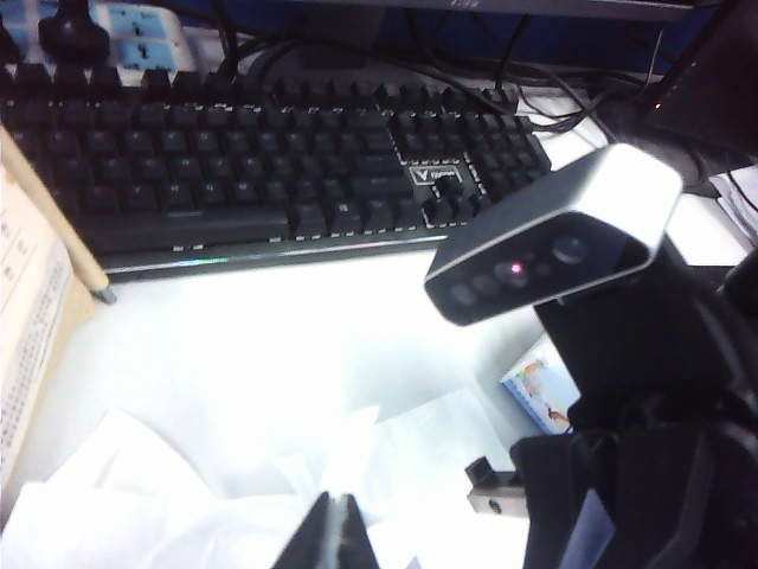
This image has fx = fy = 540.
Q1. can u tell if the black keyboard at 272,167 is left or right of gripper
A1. Left

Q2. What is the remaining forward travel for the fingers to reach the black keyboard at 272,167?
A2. Around 26.6 cm

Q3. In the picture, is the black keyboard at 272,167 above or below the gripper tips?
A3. Above

